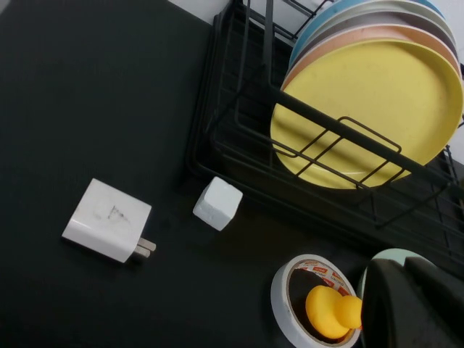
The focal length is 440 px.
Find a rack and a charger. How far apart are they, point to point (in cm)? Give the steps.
Rack: at (379, 215), depth ≈ 56.8 cm
Charger: at (106, 222), depth ≈ 34.7 cm
Gap across the image ≈ 29.0 cm
Depth gap = 56.8 − 34.7 = 22.1 cm
Total distance = √(gap across the image² + depth gap²) = √(29.0² + 22.1²) = 36.5 cm
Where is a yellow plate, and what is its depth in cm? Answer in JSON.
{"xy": [395, 86], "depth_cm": 45.8}
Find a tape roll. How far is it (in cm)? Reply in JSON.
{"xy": [315, 264], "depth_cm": 44.8}
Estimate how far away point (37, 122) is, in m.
0.404
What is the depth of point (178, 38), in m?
0.596
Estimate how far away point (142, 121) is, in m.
0.472
